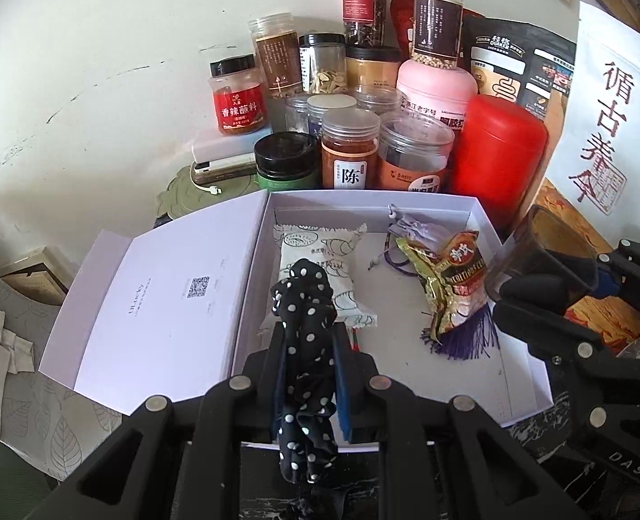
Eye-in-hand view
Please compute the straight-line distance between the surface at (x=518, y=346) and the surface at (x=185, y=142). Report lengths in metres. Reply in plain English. I get 0.512 m.
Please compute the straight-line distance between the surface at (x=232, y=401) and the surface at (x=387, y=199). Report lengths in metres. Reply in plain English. I get 0.249 m.
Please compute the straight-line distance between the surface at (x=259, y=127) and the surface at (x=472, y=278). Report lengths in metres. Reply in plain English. I get 0.319 m.
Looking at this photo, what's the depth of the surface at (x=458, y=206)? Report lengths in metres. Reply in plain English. It's roughly 0.272 m from the lens.
